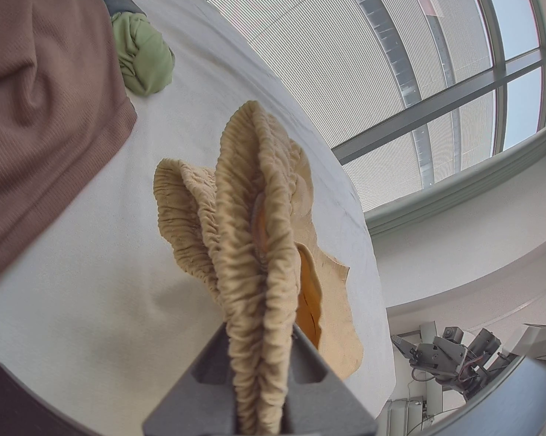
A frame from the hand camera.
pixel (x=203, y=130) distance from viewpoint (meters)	0.24
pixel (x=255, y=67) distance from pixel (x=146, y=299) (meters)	0.76
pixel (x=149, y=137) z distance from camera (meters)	0.17
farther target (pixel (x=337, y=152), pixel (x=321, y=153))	pixel (x=337, y=152)
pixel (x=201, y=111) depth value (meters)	0.25
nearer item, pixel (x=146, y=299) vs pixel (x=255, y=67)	pixel (x=146, y=299)
